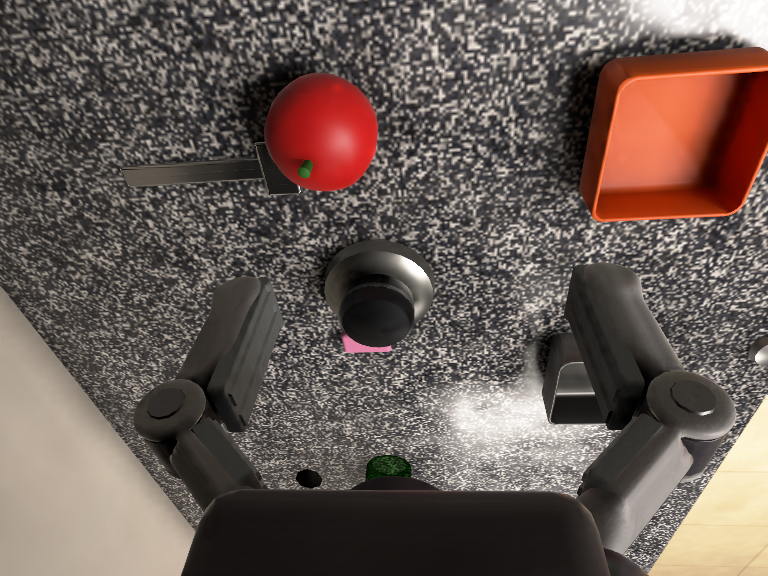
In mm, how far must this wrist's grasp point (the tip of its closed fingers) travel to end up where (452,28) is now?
251

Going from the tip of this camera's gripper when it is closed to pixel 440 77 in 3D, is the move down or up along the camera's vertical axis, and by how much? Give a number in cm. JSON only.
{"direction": "up", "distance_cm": 14.1}

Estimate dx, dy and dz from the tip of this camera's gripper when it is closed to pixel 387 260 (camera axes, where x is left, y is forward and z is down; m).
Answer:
(0.005, 0.284, -0.024)

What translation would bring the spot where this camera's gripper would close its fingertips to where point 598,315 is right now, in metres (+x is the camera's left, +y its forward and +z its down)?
(-0.035, -0.022, 0.004)

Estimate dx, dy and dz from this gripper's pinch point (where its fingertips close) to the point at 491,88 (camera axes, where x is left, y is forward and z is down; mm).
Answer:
(-64, 210, -135)

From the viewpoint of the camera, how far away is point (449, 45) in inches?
12.36

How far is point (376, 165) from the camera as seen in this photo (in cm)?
37.2

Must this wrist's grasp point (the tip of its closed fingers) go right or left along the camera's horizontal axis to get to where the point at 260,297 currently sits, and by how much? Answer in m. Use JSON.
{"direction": "left", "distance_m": 0.037}

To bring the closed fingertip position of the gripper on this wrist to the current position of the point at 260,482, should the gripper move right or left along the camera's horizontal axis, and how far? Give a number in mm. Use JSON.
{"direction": "left", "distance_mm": 30}

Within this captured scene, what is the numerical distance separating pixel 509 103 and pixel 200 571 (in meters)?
0.349

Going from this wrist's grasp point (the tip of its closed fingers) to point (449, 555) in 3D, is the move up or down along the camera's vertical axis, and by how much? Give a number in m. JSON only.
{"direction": "down", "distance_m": 0.018}

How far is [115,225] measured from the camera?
422 millimetres

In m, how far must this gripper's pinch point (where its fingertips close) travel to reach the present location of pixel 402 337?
0.296

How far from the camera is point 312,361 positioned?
1.723ft

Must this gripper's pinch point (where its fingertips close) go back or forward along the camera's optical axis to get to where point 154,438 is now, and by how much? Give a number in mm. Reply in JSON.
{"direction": "back", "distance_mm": 33}

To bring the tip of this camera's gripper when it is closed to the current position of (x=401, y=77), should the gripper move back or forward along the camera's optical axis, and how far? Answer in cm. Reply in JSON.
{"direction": "forward", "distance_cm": 20.9}

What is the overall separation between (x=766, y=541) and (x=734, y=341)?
313.5 centimetres

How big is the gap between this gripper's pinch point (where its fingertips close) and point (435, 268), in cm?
31.6

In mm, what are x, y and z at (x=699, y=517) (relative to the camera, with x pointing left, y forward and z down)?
(-1644, 2557, 1196)

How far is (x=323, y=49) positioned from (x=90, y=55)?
0.520 feet
